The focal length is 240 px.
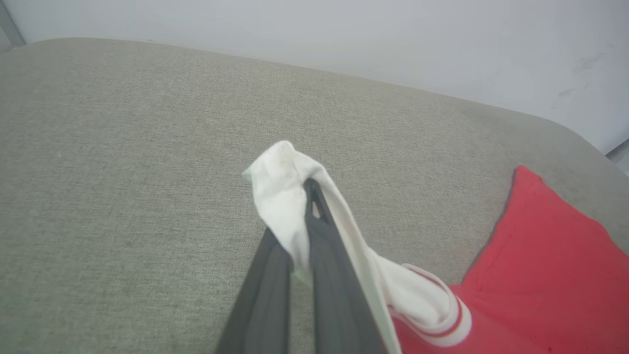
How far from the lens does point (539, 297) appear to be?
19.4 cm

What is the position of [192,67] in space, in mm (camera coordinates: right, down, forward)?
(-163, -140, 326)

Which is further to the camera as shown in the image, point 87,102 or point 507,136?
point 507,136

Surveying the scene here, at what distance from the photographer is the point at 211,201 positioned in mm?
190

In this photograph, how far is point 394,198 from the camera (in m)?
0.23

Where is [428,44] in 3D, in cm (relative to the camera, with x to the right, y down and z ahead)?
(26.8, -29.1, 55.1)

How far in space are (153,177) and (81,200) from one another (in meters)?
0.05

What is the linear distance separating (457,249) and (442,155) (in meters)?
0.13

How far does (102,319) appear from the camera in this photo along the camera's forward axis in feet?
0.43

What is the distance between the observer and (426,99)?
1.342ft

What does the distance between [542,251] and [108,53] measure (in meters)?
0.56

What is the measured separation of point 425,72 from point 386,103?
13.16 inches

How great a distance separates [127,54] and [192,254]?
320mm

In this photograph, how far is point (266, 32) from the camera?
0.51 meters

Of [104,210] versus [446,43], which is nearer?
[104,210]

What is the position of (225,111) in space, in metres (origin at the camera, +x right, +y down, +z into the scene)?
(-0.096, -0.064, 0.266)

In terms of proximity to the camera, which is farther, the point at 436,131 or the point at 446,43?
the point at 446,43

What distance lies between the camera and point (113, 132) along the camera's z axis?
216 millimetres

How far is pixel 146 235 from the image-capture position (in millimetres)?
165

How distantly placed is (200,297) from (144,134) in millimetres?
159

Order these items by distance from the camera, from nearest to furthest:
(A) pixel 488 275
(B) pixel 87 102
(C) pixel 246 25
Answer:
(A) pixel 488 275, (B) pixel 87 102, (C) pixel 246 25

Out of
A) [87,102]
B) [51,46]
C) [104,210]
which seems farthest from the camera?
[51,46]

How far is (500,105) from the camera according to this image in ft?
2.27
